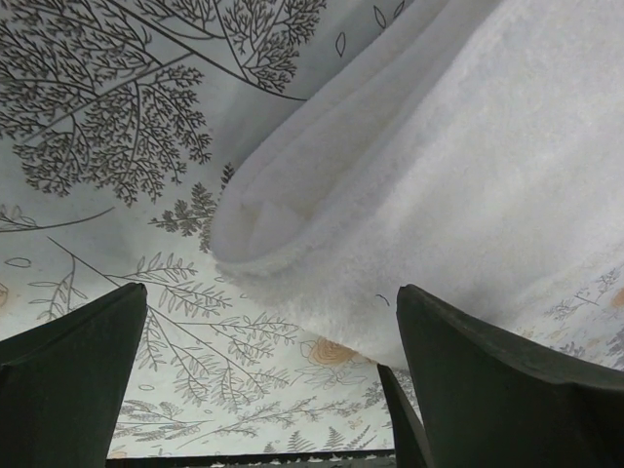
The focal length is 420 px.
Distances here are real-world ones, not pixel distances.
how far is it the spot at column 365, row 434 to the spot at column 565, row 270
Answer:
Approximately 7.6 inches.
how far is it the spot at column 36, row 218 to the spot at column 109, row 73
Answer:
Approximately 2.0 inches.
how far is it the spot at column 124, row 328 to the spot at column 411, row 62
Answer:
Approximately 5.0 inches.
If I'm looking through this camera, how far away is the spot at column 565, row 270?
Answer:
Approximately 10.0 inches.
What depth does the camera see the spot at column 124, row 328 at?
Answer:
Approximately 4.9 inches.
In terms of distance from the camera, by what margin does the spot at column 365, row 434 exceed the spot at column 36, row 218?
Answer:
Approximately 8.5 inches.
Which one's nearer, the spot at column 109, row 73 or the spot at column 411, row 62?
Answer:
The spot at column 109, row 73.
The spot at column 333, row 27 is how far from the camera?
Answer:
Approximately 5.0 inches.
